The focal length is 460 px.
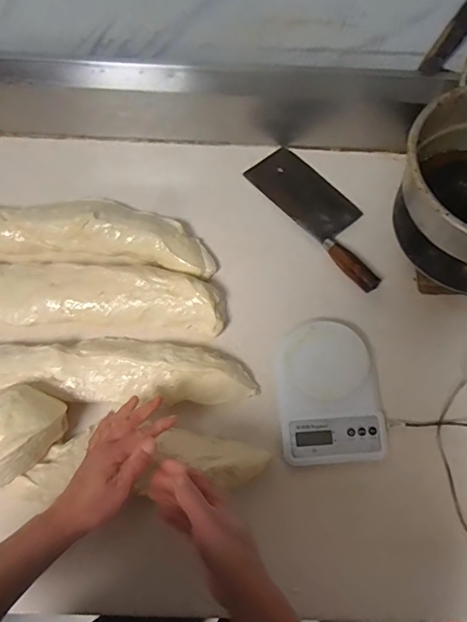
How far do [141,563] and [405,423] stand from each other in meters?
0.404

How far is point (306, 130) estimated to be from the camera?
827 millimetres

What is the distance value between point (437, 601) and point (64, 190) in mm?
868

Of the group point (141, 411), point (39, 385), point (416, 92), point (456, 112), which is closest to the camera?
point (141, 411)

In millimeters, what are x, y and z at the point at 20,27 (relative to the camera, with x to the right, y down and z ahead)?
(-307, -405, 726)

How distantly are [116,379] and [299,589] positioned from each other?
0.365 m

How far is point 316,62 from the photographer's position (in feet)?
2.419

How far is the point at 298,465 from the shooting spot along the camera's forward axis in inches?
23.65

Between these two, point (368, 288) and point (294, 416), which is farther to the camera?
point (368, 288)

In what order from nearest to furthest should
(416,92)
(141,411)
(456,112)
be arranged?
(141,411) → (456,112) → (416,92)

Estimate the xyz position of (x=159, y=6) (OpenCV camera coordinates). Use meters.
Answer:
(-0.103, -0.424, 0.703)

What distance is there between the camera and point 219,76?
0.763m

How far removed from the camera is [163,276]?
0.682 metres

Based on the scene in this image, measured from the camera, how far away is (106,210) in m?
0.739

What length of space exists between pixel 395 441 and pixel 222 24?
0.645 m

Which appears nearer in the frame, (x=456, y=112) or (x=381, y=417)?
(x=381, y=417)

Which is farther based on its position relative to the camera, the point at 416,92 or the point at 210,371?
the point at 416,92

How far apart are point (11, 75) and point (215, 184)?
343mm

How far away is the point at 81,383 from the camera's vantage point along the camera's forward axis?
0.633 meters

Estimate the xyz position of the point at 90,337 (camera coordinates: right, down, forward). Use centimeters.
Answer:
(-21.7, 4.4, 70.9)

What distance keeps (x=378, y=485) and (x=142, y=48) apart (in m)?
0.728

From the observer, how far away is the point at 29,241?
28.89 inches

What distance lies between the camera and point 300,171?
0.817 m
